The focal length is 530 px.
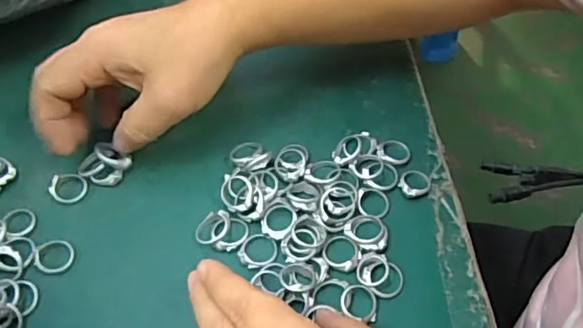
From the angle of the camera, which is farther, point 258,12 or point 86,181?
point 86,181

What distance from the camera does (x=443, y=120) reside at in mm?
1213

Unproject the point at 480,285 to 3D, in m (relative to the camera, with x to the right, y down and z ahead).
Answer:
(0.107, 0.069, 0.288)

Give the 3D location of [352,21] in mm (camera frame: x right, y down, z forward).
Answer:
(37, -85, 317)

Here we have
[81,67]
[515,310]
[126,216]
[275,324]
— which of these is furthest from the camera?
[515,310]

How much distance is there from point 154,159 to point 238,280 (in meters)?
0.131

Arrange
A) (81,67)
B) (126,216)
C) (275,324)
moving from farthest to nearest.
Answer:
(126,216) > (81,67) > (275,324)

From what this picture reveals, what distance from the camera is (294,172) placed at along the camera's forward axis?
327mm

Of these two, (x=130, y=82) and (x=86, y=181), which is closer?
(x=130, y=82)

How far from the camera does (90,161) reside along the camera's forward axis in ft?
1.125

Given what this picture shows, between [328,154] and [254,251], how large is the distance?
0.082 metres

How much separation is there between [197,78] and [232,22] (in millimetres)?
37

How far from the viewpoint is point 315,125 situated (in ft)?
1.164

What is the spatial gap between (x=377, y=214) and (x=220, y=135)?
118mm

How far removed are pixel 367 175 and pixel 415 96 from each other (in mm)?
80

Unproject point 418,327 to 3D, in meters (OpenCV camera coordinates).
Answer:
(0.070, 0.089, 0.279)

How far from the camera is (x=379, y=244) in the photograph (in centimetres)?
29.9

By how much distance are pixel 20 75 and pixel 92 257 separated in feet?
0.515

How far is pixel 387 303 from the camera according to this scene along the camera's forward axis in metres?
0.287

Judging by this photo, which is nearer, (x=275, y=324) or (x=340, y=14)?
(x=275, y=324)

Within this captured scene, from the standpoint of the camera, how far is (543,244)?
405 millimetres

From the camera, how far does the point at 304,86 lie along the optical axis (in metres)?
0.377

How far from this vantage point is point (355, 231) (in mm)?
311
